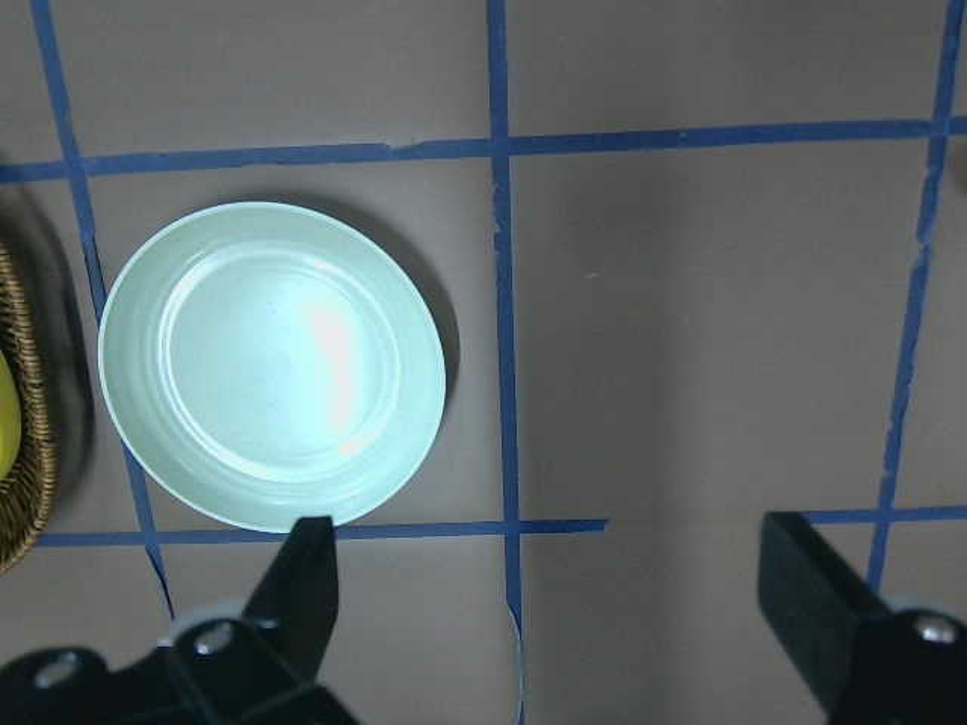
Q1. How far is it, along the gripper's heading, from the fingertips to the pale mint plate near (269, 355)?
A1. The pale mint plate lies ahead of the gripper tips, along the gripper axis, by 25.8 cm.

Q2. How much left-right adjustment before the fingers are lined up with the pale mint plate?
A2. To be in line with the pale mint plate, the fingertips should slide 15.1 cm to the left.

